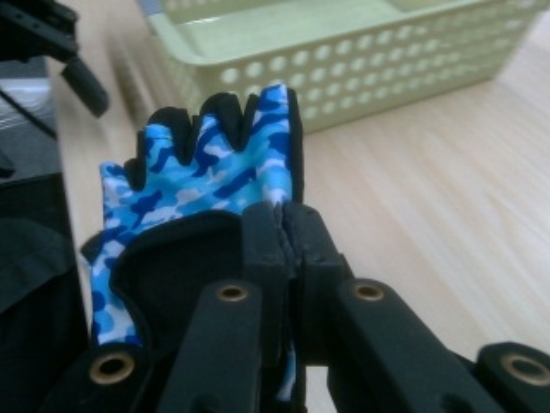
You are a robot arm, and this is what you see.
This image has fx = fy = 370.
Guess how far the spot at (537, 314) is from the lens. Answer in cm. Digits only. 21.4
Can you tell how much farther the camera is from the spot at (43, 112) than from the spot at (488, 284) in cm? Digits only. 95.0
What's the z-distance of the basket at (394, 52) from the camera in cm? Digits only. 25.5
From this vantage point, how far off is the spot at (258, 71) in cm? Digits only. 21.1
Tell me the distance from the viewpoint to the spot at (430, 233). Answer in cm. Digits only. 24.0
